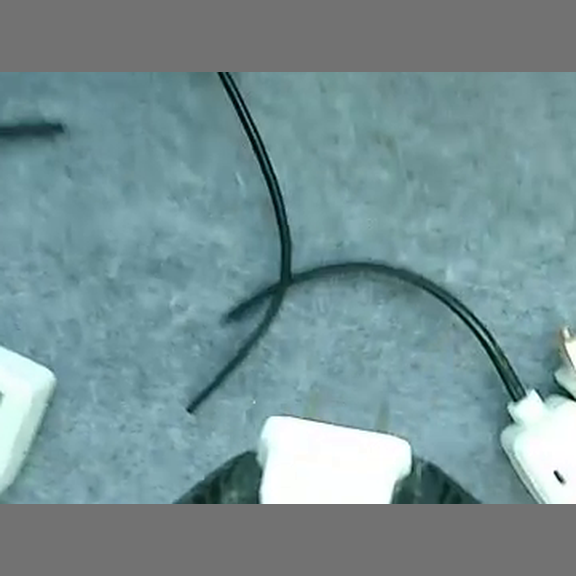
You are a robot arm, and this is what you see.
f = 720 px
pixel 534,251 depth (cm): 24.0
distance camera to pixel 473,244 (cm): 24.2
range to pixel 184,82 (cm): 25.0
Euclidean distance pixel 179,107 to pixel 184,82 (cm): 0.8
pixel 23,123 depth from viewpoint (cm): 25.6
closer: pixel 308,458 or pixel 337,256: pixel 308,458
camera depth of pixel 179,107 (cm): 25.1
